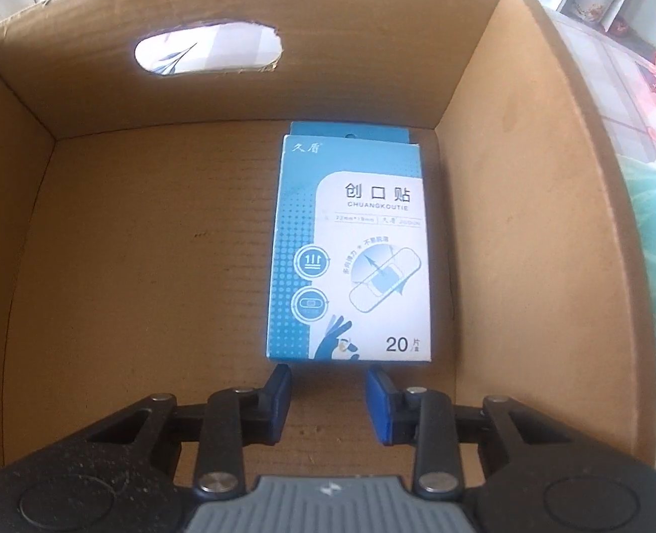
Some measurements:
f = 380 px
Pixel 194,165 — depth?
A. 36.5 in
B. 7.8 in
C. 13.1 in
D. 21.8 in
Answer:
B. 7.8 in
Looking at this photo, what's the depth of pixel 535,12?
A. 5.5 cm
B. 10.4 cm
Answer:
B. 10.4 cm
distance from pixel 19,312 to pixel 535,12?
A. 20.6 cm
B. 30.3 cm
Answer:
B. 30.3 cm
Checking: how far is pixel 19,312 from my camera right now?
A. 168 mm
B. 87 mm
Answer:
A. 168 mm
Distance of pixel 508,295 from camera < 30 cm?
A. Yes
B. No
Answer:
A. Yes
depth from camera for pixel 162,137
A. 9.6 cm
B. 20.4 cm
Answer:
B. 20.4 cm
